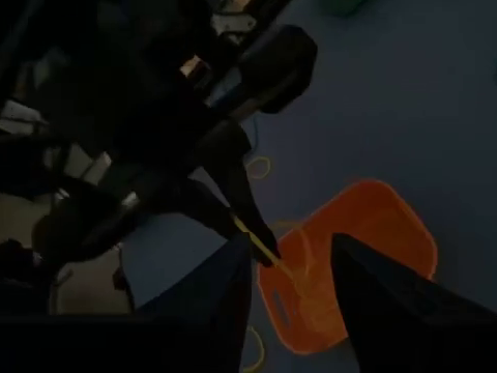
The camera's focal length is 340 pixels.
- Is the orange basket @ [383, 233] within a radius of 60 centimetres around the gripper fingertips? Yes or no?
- yes
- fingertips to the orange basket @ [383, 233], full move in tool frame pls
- 10.7 centimetres to the right, 10.1 centimetres down, 19.7 centimetres forward
